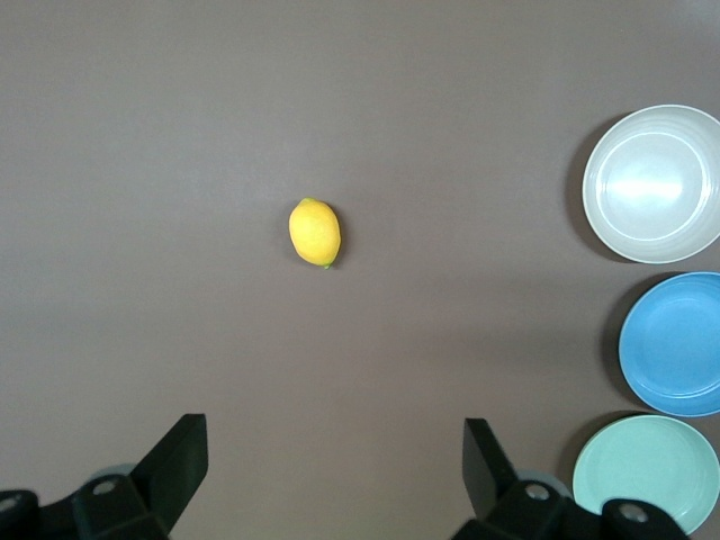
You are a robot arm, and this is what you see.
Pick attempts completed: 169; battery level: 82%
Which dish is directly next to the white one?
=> The blue dish is directly next to the white one.
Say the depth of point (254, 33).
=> 0.565 m
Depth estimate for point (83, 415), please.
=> 0.641 m
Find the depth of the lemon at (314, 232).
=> 0.544 m
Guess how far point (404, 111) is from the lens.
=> 0.571 m
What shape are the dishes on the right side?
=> The dishes are round.
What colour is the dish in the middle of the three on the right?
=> Bright blue
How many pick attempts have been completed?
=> 169 pick attempts have been completed.
